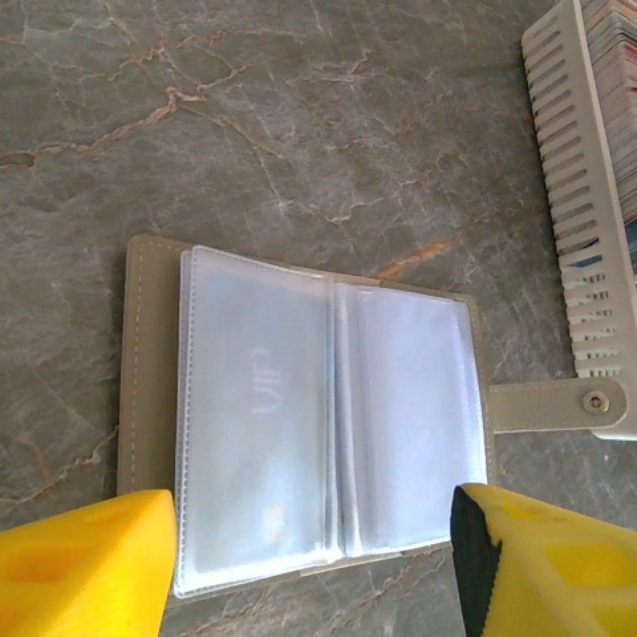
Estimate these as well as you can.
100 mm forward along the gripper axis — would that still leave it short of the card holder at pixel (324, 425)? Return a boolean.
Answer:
False
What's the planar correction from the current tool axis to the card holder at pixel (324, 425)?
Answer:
Right: 5 mm and down: 36 mm
